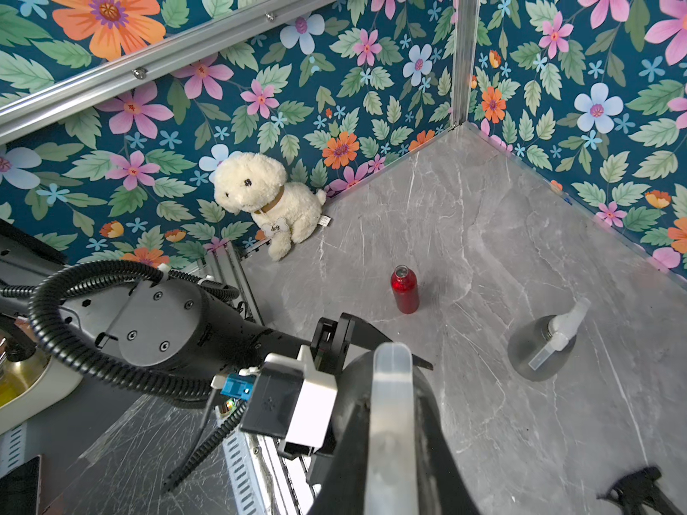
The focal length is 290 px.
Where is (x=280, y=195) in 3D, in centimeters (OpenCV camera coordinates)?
(-13.3, -12.7, 65.7)

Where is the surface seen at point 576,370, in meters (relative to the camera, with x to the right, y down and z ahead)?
(0.394, 0.179, 0.444)

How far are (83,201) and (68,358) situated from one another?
546mm

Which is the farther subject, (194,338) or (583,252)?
(583,252)

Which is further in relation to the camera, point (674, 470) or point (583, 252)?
point (583, 252)

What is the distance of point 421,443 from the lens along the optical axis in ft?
0.229

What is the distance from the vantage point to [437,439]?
0.070 m

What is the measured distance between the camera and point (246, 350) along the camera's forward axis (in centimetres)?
27.0

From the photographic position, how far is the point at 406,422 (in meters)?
0.077

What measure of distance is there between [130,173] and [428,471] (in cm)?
68.6

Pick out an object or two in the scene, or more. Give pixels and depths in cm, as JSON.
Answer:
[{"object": "whitish nozzle", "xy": [390, 402], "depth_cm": 8.1}]

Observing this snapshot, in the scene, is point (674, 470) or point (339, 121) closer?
point (674, 470)

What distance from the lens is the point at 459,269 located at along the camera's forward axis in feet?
1.921

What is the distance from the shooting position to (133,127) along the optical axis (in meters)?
0.540

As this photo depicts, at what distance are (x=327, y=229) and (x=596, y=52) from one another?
1.992 ft

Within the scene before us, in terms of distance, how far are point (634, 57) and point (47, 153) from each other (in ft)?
3.054

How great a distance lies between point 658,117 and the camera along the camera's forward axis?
0.393 metres

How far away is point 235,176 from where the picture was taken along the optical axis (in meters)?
0.612
